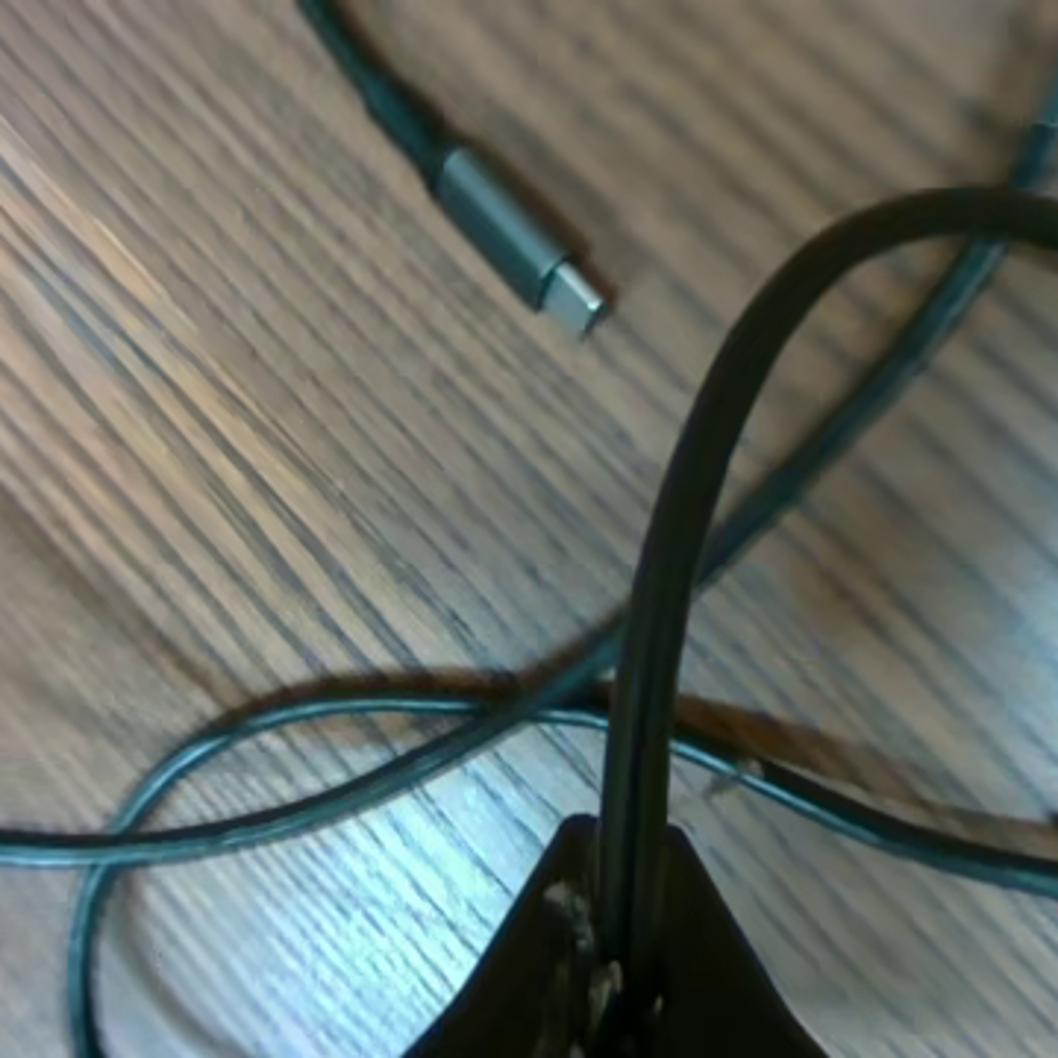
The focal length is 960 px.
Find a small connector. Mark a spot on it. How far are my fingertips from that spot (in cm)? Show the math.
Where the fingertips would meet: pixel (627, 869), depth ≈ 9.5 cm
Small connector: pixel (486, 207), depth ≈ 12.9 cm
Forward = object depth - fingertip depth = 12.9 - 9.5 = 3.4 cm
Right of the fingertips ≈ -1.9 cm
Down from the fingertips ≈ -7.8 cm
Distance = sqrt(forward^2 + right^2 + down^2) = sqrt(3.4^2 + (-1.9)^2 + (-7.8)^2) = 8.7 cm
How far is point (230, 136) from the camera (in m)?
0.142
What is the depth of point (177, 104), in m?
0.144
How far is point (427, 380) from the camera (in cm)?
13.9
